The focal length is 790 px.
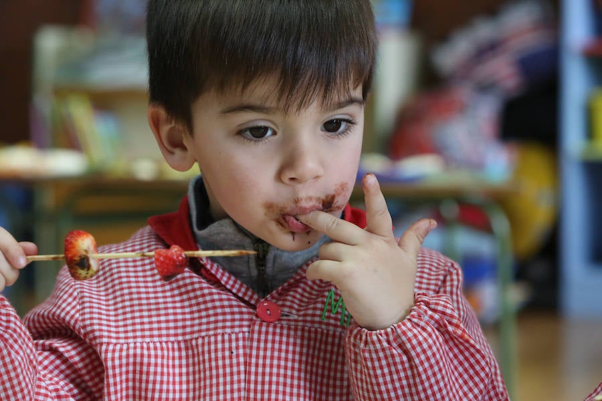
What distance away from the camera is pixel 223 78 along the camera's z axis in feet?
2.78

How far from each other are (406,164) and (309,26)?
1489 millimetres

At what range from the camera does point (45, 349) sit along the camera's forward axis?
0.91 metres

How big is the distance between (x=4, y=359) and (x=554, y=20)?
335cm

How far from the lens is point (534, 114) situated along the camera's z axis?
3607 millimetres

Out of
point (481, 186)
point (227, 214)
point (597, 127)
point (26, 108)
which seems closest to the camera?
point (227, 214)

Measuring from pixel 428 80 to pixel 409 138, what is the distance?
67 centimetres

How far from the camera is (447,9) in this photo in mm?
4207

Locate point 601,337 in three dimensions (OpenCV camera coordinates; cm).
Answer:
(115, 52, 305)

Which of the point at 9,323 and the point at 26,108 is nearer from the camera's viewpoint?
the point at 9,323

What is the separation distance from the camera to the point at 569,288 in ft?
11.6

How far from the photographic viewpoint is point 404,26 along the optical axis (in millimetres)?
4180

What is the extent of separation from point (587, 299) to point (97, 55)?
259 centimetres

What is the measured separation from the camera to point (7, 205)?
107 inches

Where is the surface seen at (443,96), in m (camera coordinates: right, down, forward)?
(0.66, -0.48, 3.69)

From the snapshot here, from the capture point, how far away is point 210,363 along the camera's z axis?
89 cm

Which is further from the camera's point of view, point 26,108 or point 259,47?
point 26,108

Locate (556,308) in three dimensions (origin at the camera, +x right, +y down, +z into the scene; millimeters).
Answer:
(1157, 490, 3605)

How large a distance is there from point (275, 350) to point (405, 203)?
148 cm

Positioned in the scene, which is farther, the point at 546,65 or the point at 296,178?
the point at 546,65

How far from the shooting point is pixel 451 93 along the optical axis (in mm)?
3693

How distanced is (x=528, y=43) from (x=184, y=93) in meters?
3.00

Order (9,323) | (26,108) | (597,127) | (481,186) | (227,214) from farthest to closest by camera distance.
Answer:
(26,108) > (597,127) > (481,186) > (227,214) > (9,323)
